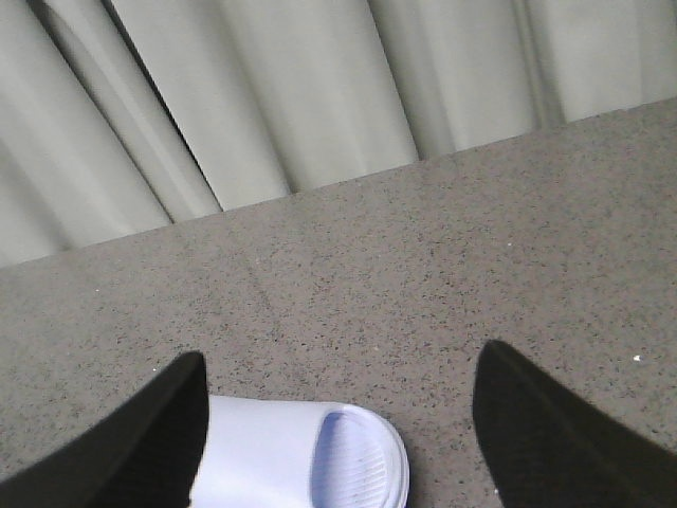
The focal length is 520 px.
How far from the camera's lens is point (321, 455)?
0.979 ft

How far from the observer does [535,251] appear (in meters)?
0.428

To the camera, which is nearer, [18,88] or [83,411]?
[83,411]

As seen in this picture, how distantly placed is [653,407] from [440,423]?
0.388ft

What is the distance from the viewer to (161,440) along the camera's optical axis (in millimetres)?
87

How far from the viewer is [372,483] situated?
0.283 metres

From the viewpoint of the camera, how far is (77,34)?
0.570 m

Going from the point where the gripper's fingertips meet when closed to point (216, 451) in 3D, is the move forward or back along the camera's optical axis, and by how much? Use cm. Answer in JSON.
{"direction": "forward", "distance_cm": 17.2}

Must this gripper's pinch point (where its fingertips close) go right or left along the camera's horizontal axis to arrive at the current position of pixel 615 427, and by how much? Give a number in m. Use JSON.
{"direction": "right", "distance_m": 0.041}

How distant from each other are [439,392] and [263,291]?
21.7 centimetres

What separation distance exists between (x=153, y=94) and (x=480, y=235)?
0.409 meters

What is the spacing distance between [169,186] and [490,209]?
40.8 cm

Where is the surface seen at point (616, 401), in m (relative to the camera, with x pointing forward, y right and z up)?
(0.300, 0.157, -0.091)

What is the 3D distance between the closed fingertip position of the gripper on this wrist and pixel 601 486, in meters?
0.061

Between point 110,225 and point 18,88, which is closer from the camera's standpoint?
point 18,88

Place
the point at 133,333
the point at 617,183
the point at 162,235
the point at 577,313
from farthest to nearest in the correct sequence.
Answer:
the point at 162,235
the point at 133,333
the point at 617,183
the point at 577,313

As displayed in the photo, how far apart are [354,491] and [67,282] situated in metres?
0.514

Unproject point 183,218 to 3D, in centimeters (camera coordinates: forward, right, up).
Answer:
(69.8, -21.4, 3.3)

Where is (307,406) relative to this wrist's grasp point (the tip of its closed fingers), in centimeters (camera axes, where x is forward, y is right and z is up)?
(20.2, -2.2, -6.9)

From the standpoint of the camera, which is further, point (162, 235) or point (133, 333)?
point (162, 235)

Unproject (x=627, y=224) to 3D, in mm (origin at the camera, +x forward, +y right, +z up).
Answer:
(418, 228, 15)

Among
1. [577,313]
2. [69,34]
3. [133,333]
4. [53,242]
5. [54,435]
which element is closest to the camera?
[577,313]

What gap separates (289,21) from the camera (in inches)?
22.17

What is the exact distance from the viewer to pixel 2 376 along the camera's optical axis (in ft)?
1.711

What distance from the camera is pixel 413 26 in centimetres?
56.0

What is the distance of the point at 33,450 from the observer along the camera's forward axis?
1.372ft

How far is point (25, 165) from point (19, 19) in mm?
201
